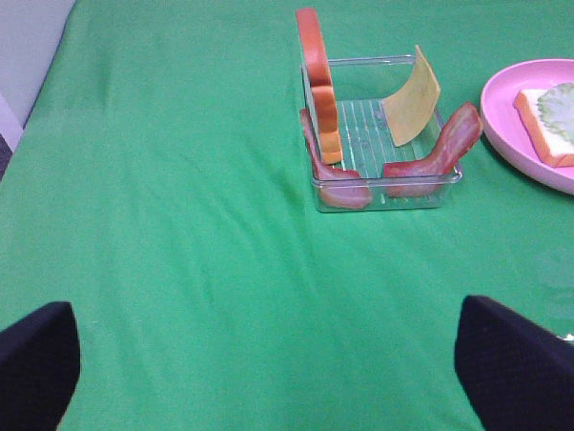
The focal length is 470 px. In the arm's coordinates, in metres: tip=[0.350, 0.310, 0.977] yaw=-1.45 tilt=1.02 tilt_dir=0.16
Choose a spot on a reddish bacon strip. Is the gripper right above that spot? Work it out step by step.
Reddish bacon strip: at (462, 129)
Going straight down, the gripper lands: below the picture
Error right in the picture ~ 0.168 m
Error up in the picture ~ 0.262 m
Picture right, in the arm's axes = (cos(yaw), sin(yaw)) = (cos(-1.45), sin(-1.45)) = (0.121, -0.993)
Picture up, in the arm's axes = (-sin(yaw), cos(yaw)) = (0.993, 0.121)
Move = error right * picture right + error up * picture up = 0.168 * (0.121, -0.993) + 0.262 * (0.993, 0.121) = (0.280, -0.135) m
New position = tip + move = (0.350, 0.310) + (0.280, -0.135) = (0.630, 0.175) m
Length of the move = sqrt(0.280**2 + (-0.135)**2) = 0.311 m
Lined up (within 0.02 m)? 0.311 >= 0.02, so no
